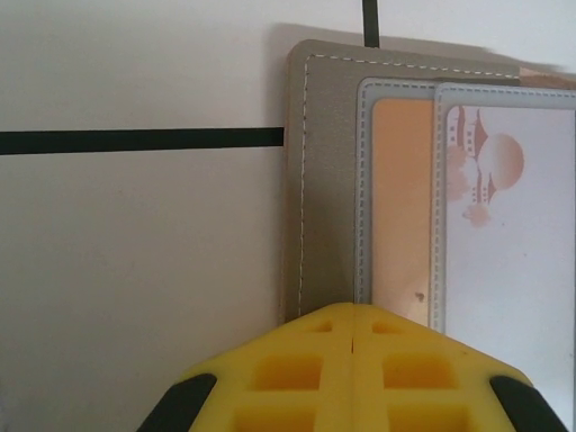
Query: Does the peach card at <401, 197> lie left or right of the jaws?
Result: Aligning the TCP with the peach card at <401, 197> requires a shift to the right.
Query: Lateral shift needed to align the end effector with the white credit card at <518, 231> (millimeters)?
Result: Measured left/right from the fingertips, the white credit card at <518, 231> sits 39 millimeters to the right.
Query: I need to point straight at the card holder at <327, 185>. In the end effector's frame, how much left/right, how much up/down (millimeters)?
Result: The alignment correction needed for the card holder at <327, 185> in the gripper frame is 5 millimeters to the left and 28 millimeters up.
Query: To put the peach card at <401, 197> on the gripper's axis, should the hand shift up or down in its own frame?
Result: To aim directly at the peach card at <401, 197>, the end effector must shift, in its own frame, up.
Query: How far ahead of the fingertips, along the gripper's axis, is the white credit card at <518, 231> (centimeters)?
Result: Moving straight along its axis, the tool tip reaches the level of the white credit card at <518, 231> after 1.9 centimeters.
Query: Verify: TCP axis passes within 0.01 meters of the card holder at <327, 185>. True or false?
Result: false
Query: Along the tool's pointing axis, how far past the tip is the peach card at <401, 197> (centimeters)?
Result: Projected onto the approach axis, the distance from the fingertips to the peach card at <401, 197> comes to 1.4 centimeters.
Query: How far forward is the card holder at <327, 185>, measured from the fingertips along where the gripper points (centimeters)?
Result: To be level with the card holder at <327, 185>, the gripper must still advance 1.1 centimeters.
